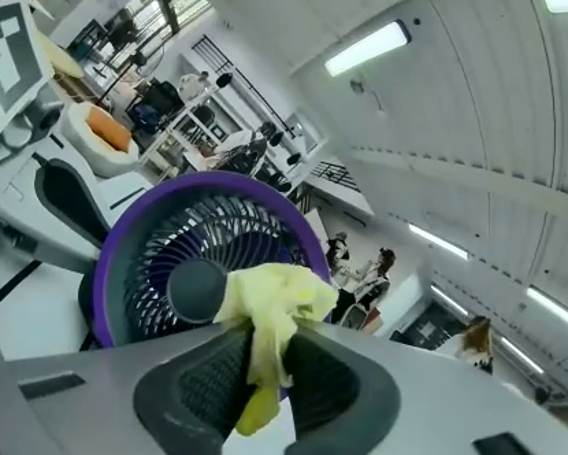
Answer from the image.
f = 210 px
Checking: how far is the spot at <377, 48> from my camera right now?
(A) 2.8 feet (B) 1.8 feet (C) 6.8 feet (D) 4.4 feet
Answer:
D
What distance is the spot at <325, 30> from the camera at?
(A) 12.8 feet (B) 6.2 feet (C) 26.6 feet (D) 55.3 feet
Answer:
B
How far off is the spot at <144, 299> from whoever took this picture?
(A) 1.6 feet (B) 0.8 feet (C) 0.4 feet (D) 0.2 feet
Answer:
C
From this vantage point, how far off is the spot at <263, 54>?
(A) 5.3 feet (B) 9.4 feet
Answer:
B
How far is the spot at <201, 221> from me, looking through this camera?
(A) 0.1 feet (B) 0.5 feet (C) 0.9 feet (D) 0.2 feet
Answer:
B
